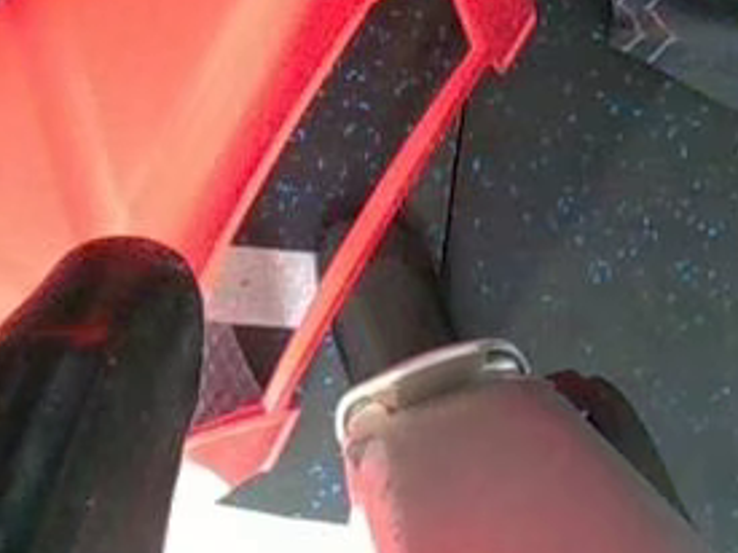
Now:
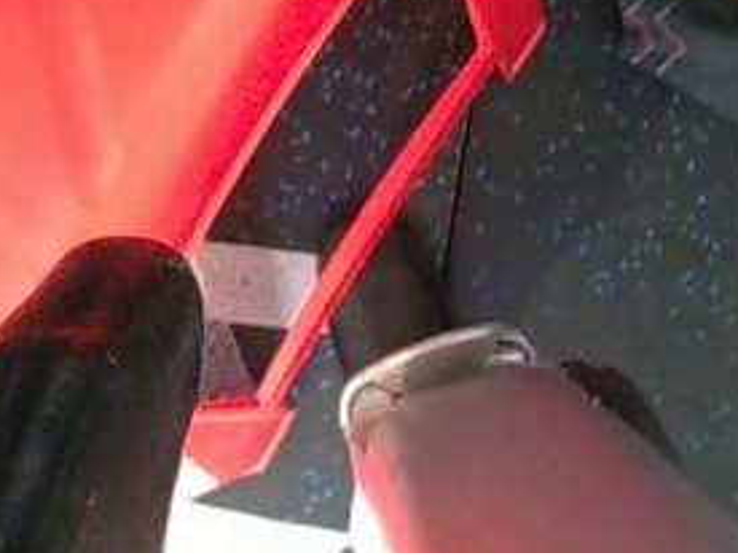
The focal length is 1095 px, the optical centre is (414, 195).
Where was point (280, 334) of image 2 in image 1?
[283, 333]
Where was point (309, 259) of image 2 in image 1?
[308, 257]
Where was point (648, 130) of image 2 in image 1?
[640, 117]
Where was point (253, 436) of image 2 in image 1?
[260, 438]
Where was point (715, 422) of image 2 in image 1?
[715, 404]
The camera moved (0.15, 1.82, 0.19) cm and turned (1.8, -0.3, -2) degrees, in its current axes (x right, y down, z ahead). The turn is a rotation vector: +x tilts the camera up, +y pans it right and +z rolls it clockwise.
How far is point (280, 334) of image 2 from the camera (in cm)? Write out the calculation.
In image 1: (283, 333)
Lens distortion: small
With the camera's turn undone = (283, 333) rotated by (-1.8, 0.3, 2) degrees = (283, 363)
Shift in y = 363 - 334 = 29 px
Pixels from centre = 363 - 195 = 168 px
Depth = (focal length * move down - pixels from centre * move ahead) / shift = (1095 * 1.82 - 168 * 0.19) / 29 = (1992.9 - 31.92) / 29 = 1960.98 / 29 = 67.6 cm
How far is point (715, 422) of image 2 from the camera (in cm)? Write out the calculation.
In image 1: (715, 404)
Lens distortion: small
With the camera's turn undone = (715, 404) rotated by (-1.8, 0.3, 2) degrees = (715, 451)
Shift in y = 451 - 422 = 29 px
Pixels from centre = 451 - 195 = 256 px
Depth = (focal length * move down - pixels from centre * move ahead) / shift = (1095 * 1.82 - 256 * 0.19) / 29 = (1992.9 - 48.64) / 29 = 1944.26 / 29 = 67.0 cm
